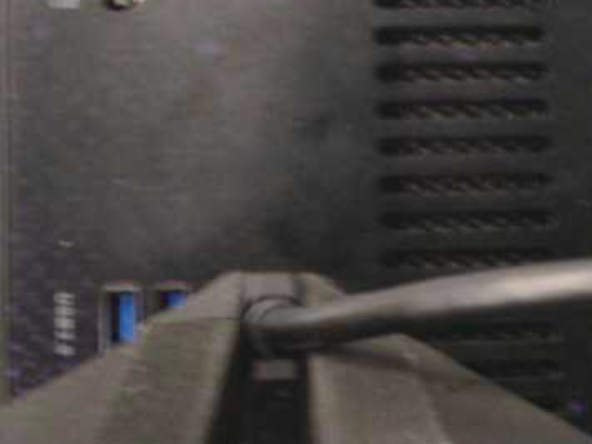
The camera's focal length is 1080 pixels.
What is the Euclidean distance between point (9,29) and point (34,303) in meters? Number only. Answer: 0.044
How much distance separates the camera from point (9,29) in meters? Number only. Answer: 0.176
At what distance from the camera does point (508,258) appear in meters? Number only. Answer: 0.182
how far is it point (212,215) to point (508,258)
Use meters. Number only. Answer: 0.050
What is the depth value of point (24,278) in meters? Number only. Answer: 0.174
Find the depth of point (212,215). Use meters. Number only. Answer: 0.177
